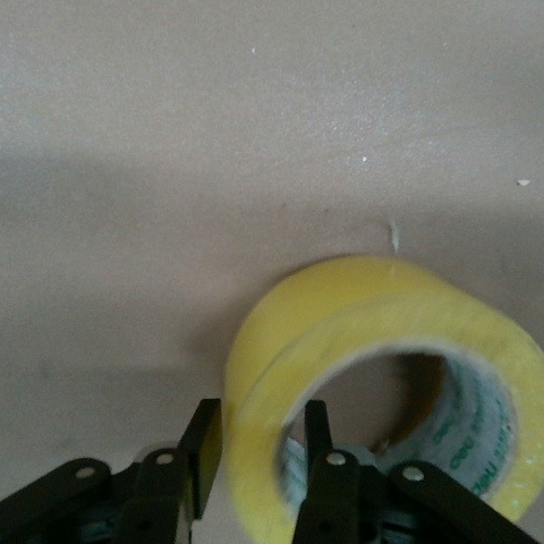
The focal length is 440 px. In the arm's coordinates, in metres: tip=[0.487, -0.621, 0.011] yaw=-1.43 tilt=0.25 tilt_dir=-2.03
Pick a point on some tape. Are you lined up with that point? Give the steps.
Tape: pixel (491, 430)
Spot straight below the gripper: (261, 442)
Offset right in the picture ≈ 0.079 m
Offset up in the picture ≈ 0.008 m
Picture right, in the arm's axes = (cos(yaw), sin(yaw)) = (cos(-1.43), sin(-1.43)) = (0.140, -0.990)
Picture up, in the arm's axes = (-sin(yaw), cos(yaw)) = (0.990, 0.140)
Move = offset right · picture right + offset up · picture up = 0.079 · (0.140, -0.990) + 0.008 · (0.990, 0.140) = (0.019, -0.077) m
Goal = tip + move = (0.487, -0.621) + (0.019, -0.077) = (0.506, -0.698) m
Distance to move = √(0.019² + (-0.077)²) = 0.079 m
Lined up (within 0.02 m)? 0.079 ≥ 0.02, so no
